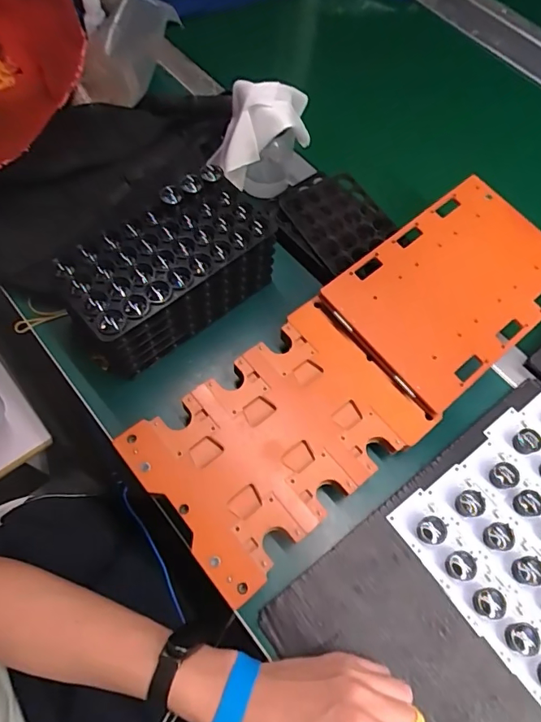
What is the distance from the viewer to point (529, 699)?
1.196ft

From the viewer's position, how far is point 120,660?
34.5 cm

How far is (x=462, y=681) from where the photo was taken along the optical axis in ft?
1.21

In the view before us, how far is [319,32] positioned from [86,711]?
111.1cm

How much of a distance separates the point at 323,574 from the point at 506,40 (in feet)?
2.78

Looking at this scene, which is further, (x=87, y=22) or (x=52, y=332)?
(x=87, y=22)

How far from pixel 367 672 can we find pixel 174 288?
340mm

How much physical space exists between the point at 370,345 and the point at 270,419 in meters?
0.12

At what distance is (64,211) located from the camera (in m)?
0.54

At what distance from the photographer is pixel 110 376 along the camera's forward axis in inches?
18.20

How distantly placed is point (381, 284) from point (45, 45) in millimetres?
441

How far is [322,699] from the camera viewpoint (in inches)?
12.61

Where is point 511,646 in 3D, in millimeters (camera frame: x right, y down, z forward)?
(195, 231, 378)

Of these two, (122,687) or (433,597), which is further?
(433,597)

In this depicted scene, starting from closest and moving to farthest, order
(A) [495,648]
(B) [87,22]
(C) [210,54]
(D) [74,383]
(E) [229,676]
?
(E) [229,676], (A) [495,648], (D) [74,383], (B) [87,22], (C) [210,54]

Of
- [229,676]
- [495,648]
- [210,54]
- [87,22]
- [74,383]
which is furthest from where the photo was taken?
[210,54]

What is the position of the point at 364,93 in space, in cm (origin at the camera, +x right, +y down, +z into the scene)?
(20.8, -59.3, 103.5)

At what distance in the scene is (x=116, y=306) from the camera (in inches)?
15.70

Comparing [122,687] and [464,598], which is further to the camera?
[464,598]

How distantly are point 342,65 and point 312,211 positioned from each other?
647 millimetres

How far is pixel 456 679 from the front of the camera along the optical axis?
36.8 cm

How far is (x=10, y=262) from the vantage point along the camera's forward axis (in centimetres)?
47.8

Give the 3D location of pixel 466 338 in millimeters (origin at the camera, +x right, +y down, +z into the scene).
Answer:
(187, -21, 445)
